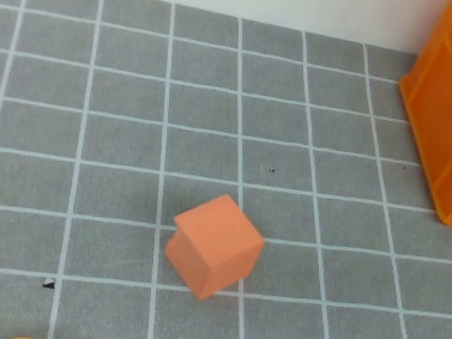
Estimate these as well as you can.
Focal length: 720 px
1. gripper aperture needed for the orange cube at (214, 248)?
4.9 centimetres
2. Work out how far the orange cube at (214, 248) is from the camera's viewpoint.
37.7 centimetres
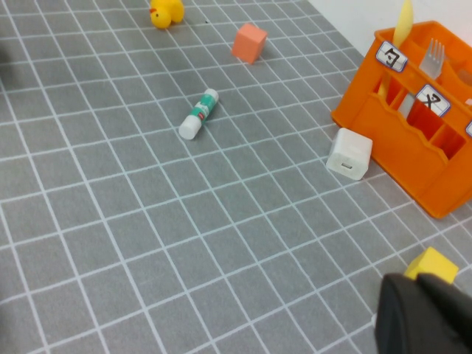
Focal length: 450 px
3. Work out how far the fork at (431, 63) is from the camera's viewpoint.
50.2 centimetres
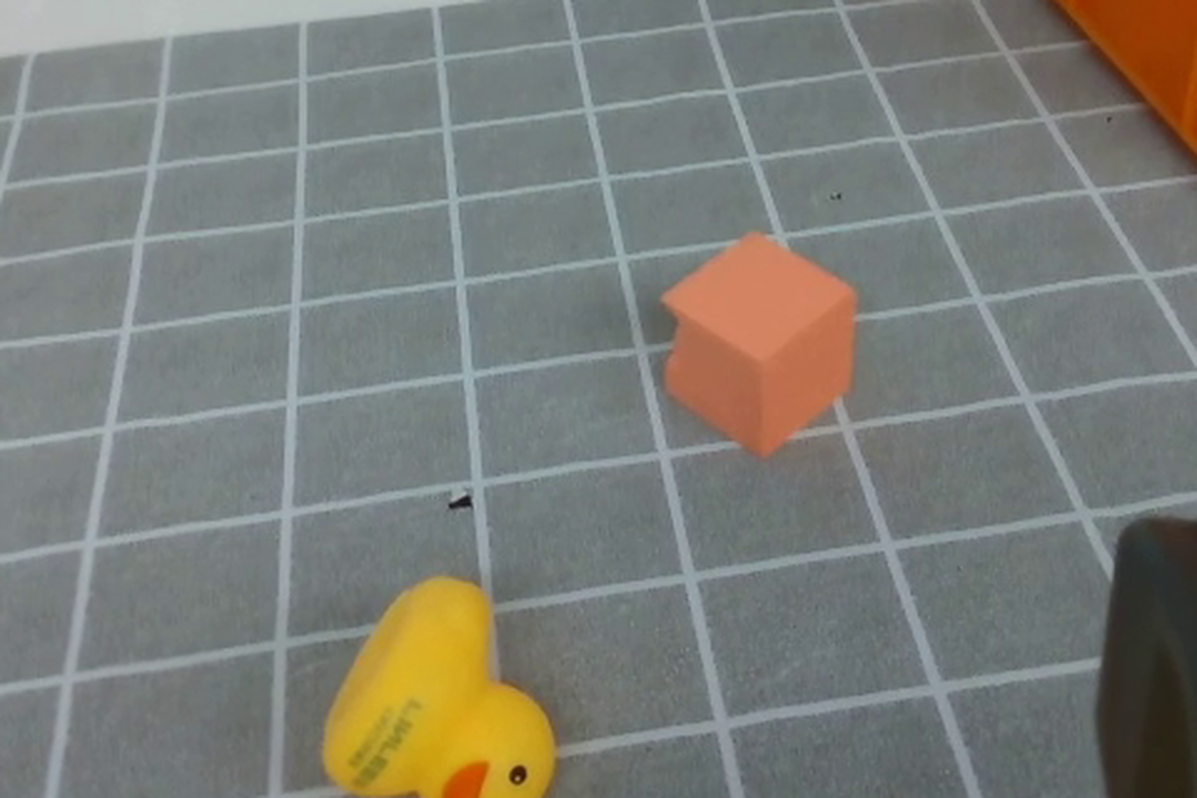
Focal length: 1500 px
4. Work out how far the yellow duck at (420, 719) is from the camera's viewpoint.
30.0 centimetres
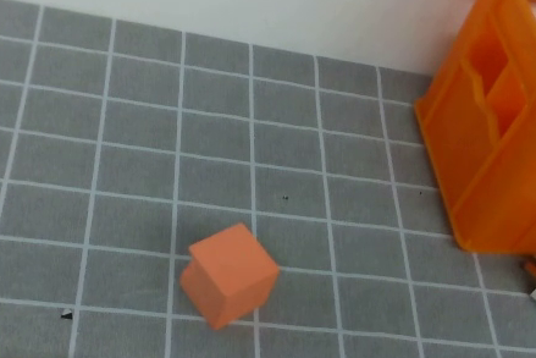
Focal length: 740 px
5. Work out how far the orange cube at (228, 277) is from the camera's viewpoint.
38.2 centimetres
